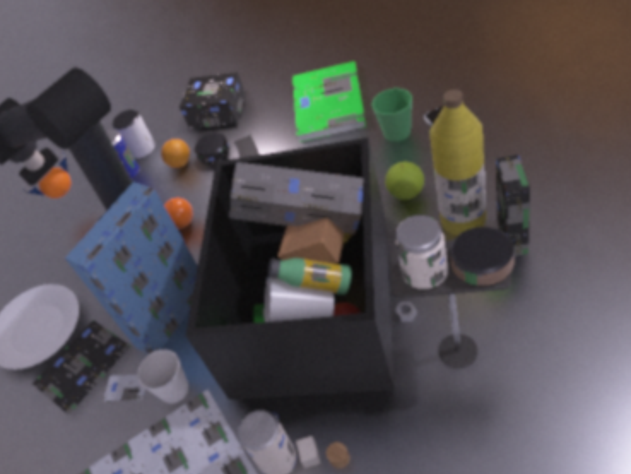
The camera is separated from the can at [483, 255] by 3.1ft.
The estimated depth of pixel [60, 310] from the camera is 4.7ft.
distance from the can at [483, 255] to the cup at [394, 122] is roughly 2.0ft
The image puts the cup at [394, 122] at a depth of 4.9ft.
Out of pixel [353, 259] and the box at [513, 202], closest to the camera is the box at [513, 202].
